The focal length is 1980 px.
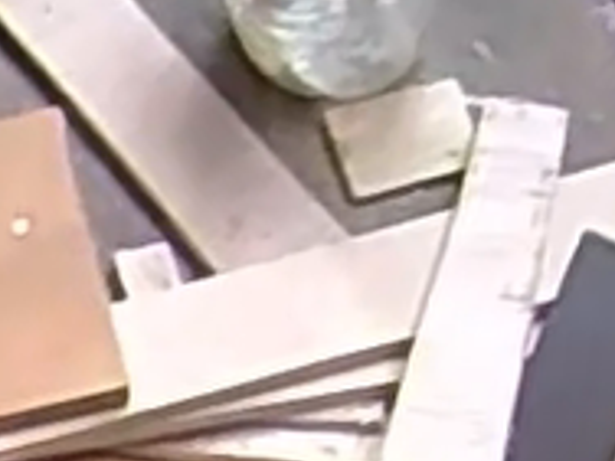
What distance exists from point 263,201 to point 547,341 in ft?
0.293

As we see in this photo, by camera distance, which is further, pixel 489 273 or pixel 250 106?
pixel 250 106

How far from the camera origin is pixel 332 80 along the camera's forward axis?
56.2 cm

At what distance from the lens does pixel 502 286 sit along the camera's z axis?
51.3 cm

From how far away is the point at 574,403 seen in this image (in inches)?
20.01

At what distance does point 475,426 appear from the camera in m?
0.479

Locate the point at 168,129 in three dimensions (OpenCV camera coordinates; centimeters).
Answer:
(-3.9, -2.9, 55.9)

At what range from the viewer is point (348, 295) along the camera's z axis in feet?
1.711

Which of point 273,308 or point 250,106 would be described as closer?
point 273,308

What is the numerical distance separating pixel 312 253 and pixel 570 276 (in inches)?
2.70

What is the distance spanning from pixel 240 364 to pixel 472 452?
0.067 metres

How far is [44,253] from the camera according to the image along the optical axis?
1.725 feet

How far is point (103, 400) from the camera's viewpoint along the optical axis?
0.488 meters

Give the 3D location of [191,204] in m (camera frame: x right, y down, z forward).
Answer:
(-0.032, -0.007, 0.546)

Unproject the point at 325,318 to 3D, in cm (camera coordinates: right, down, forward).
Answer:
(0.4, 2.3, 51.4)

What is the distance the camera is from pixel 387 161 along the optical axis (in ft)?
1.844

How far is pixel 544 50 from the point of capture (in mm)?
575

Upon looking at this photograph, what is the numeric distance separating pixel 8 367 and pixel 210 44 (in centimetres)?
13.3

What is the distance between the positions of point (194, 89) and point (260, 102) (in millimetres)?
22

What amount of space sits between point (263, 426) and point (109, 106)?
0.377 ft
